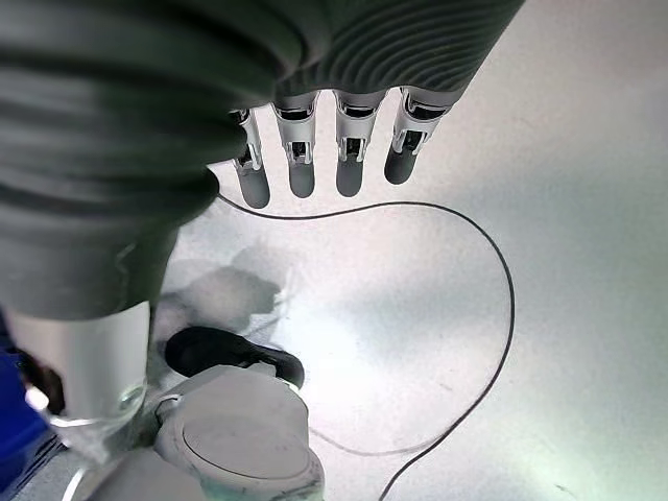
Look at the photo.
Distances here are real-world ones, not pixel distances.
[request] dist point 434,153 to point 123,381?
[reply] Roughly 596 millimetres.
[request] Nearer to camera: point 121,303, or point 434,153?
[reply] Point 121,303.
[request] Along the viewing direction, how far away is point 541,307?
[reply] Roughly 573 millimetres.
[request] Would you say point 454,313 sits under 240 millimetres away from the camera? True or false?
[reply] False.
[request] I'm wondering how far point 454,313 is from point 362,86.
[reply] Roughly 539 millimetres.
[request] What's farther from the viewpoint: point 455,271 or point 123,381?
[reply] Point 455,271.
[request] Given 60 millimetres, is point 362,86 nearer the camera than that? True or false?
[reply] False.
